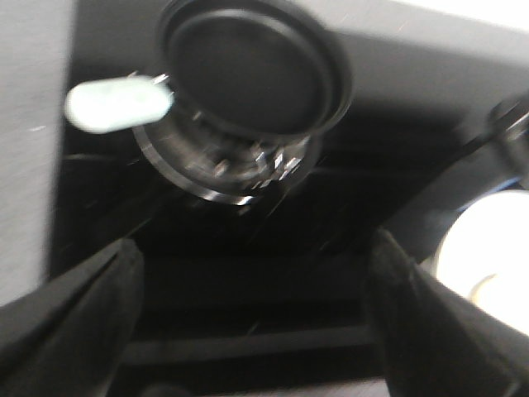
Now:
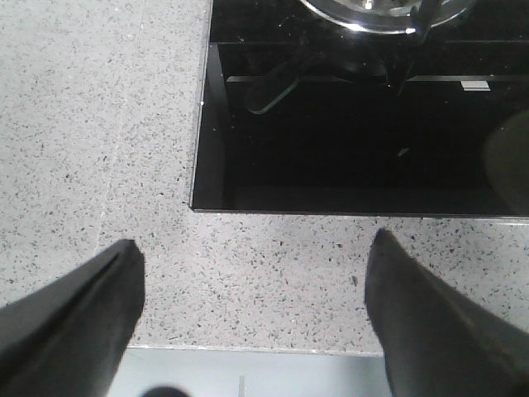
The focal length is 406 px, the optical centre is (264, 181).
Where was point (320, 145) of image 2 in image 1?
[173, 329]
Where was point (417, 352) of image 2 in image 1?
on the gripper
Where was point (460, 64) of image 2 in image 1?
[299, 235]
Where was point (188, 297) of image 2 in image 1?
out of view
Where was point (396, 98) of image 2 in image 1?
[246, 272]
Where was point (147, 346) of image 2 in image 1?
out of view
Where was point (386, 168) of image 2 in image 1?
[236, 350]
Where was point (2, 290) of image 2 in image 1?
out of view
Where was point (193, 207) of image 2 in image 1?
out of view
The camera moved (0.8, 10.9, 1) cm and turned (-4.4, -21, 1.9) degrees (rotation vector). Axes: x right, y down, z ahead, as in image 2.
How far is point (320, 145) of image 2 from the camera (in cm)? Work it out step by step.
Match in image 1: (173, 329)
Lens distortion: small
Without the rotation = (173, 329) rotated by (4.4, 21, -1.9) degrees = (328, 293)
Disparity in y = 293 − 145 = 148 px
Pixels from centre = 293 − 181 = 112 px
Depth = (focal length × move down − pixels from centre × move ahead) / disparity = (406 × 10.9 − 112 × 1) / 148 = (4425.4 − 112) / 148 = 4313.4 / 148 = 29.1 cm
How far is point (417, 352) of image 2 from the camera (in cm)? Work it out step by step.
Match in image 1: it moves with the camera, so can't triangulate
Depth ≈ 8.9 cm
